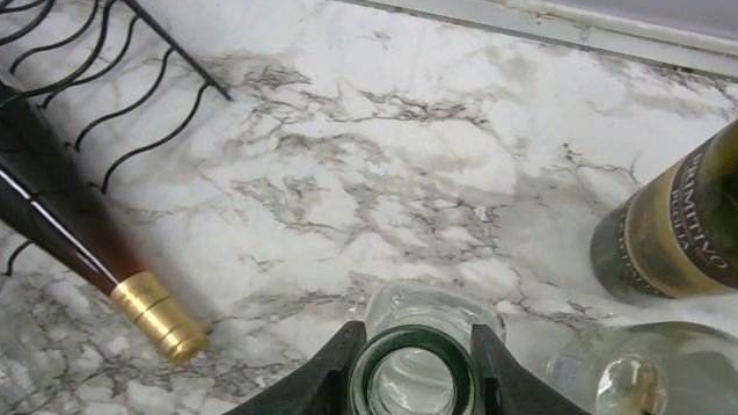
1. Which side of the gold cap at (141, 296), left or right in the image, would need padding to protect it from a sideways knock against the wine bottle at (8, 161)?
left
2. Which of the image's two halves, left or right, should you print if you want the wine bottle at (8, 161) in the print?
left
3. Ranked by vertical place in the image, with rank 1 nearest the top edge, which of the wine bottle at (8, 161) or the gold cap at (141, 296) has the higher-numbered rank?
the gold cap
